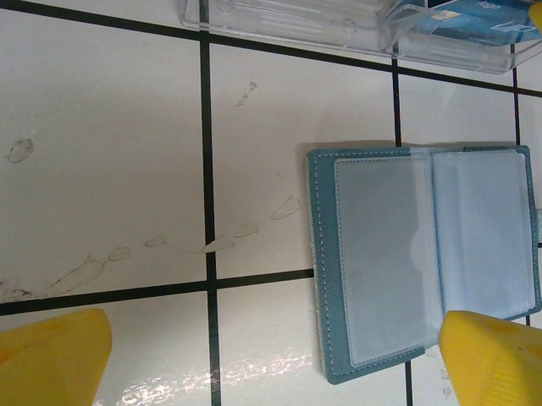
the card holder located at column 398, row 254 depth from viewpoint: 16 cm
camera proximity the surface at column 253, row 126 vs the surface at column 113, row 168: The surface at column 113, row 168
the surface at column 130, row 352 z distance from camera: 12 cm
